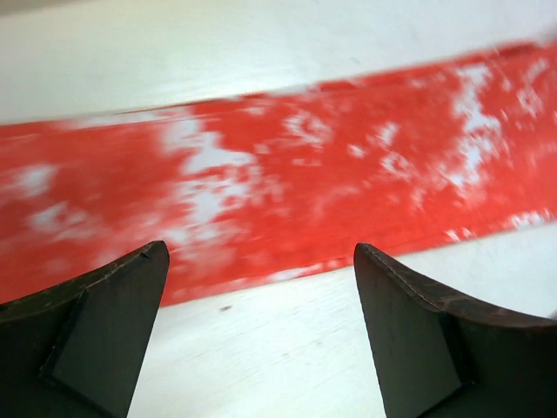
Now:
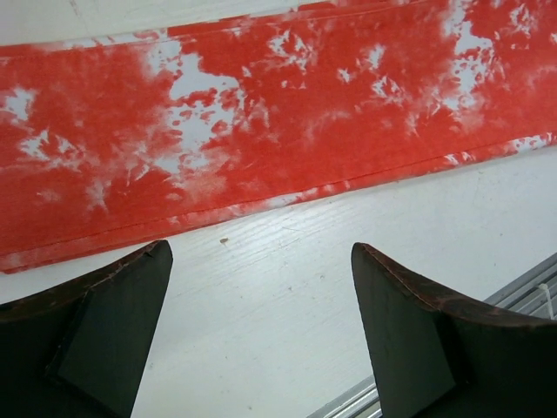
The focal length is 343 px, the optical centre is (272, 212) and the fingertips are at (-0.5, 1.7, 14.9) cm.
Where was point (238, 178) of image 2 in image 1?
[246, 250]
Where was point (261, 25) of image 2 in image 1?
[280, 105]
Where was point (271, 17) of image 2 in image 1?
[291, 98]
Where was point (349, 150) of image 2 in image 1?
[355, 225]
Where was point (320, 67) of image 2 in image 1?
[333, 145]
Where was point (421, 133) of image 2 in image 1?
[426, 208]
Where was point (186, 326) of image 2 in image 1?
[180, 392]
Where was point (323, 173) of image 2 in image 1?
[329, 248]
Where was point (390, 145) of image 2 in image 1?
[395, 220]
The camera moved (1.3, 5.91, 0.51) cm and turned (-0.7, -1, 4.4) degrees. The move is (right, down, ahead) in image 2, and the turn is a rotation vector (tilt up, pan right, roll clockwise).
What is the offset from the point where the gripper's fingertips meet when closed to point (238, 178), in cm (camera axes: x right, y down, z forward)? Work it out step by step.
Match in image 1: (246, 250)
Lens distortion: small
Without the rotation = (246, 250) rotated by (0.7, 1, -4.4) degrees = (255, 247)
Disparity in y = 247 - 178 = 69 px
Pixels from centre = 247 - 212 = 35 px
Depth = (focal length * move down - pixels from centre * move ahead) / disparity = (343 * 5.91 - 35 * 0.51) / 69 = (2027.13 - 17.85) / 69 = 2009.28 / 69 = 29.1 cm
Right of the camera = (x - centre x) * depth / focal length = (238 - 272) * 29.1 / 343 = -2.9 cm
Down from the camera = (y - centre y) * depth / focal length = (178 - 212) * 29.1 / 343 = -2.9 cm
Offset = (right, down, depth) - fingertips = (-2.9, -2.9, 29.1) - (-0.5, 1.7, 14.9) = (-2.4, -4.6, 14.2) cm
If I closed now, would that point be between the fingertips? no
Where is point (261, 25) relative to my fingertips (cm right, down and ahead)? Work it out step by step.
Match in image 1: (280, 105)
Lens distortion: small
Without the rotation = (280, 105) rotated by (0.7, 1, -4.4) degrees = (278, 100)
Disparity in y = 100 - 25 = 75 px
Pixels from centre = 100 - 212 = -112 px
Depth = (focal length * move down - pixels from centre * move ahead) / disparity = (343 * 5.91 - (-112) * 0.51) / 75 = (2027.13 - (-57.12)) / 75 = 2084.25 / 75 = 27.8 cm
Right of the camera = (x - centre x) * depth / focal length = (261 - 272) * 27.8 / 343 = -0.9 cm
Down from the camera = (y - centre y) * depth / focal length = (25 - 212) * 27.8 / 343 = -15.2 cm
Offset = (right, down, depth) - fingertips = (-0.9, -15.2, 27.8) - (-0.5, 1.7, 14.9) = (-0.4, -16.9, 12.9) cm
If I closed now, would that point be between the fingertips? no
